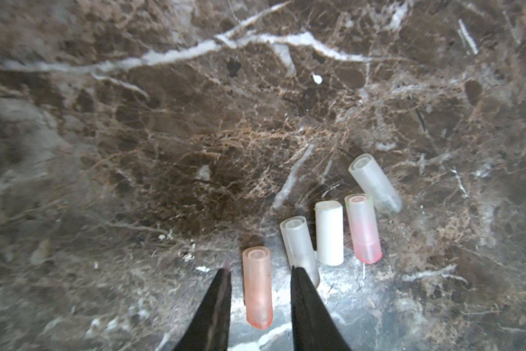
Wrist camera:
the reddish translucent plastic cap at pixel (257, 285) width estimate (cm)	1.5
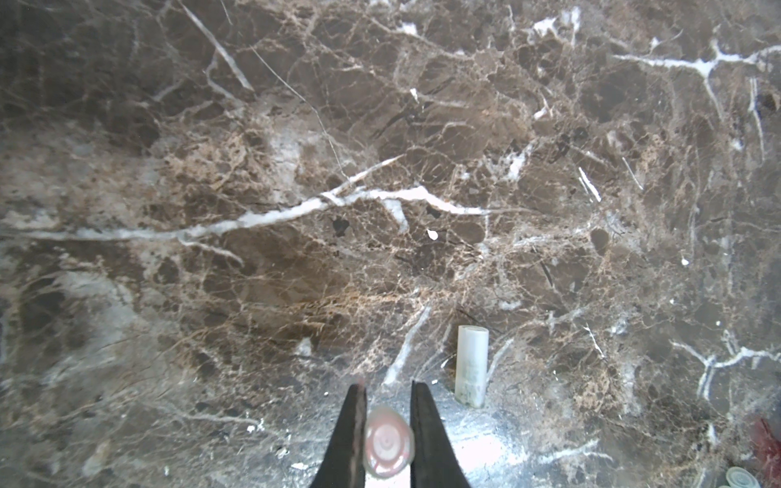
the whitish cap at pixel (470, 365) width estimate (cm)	1.6
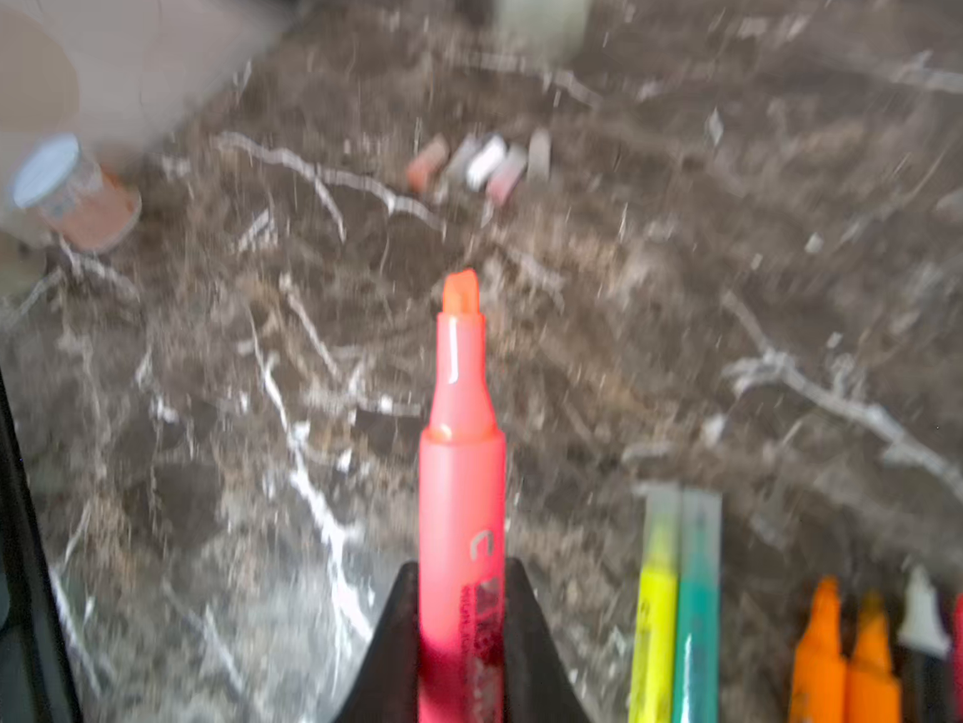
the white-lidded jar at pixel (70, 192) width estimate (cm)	6.9
